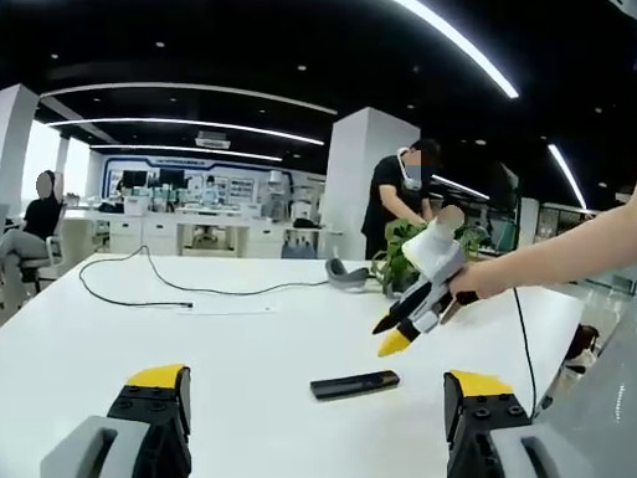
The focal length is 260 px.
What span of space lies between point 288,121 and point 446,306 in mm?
4616

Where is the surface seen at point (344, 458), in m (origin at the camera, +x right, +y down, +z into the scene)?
(0.029, 0.256, 0.225)

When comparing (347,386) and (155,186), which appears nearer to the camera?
(347,386)

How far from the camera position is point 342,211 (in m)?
3.672

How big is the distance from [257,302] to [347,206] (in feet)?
9.779

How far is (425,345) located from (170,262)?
94.9 cm

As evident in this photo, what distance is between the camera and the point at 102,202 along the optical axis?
2.519 metres

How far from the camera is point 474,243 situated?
874 mm

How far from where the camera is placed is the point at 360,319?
65.7 centimetres

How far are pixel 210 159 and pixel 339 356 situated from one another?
524.6 cm

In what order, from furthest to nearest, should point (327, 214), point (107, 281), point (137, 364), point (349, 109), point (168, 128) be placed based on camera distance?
point (168, 128)
point (327, 214)
point (349, 109)
point (107, 281)
point (137, 364)

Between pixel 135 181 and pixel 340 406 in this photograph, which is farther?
pixel 135 181

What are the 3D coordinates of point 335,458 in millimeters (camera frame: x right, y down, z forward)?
(19, 254, 224)

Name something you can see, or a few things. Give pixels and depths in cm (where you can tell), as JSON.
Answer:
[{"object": "slim black remote control", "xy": [354, 386], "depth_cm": 36.0}, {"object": "white table", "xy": [97, 356]}]

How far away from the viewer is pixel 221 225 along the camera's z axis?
2852 millimetres

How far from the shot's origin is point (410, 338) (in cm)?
32.6

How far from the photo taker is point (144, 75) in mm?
2339

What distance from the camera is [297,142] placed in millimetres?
5158
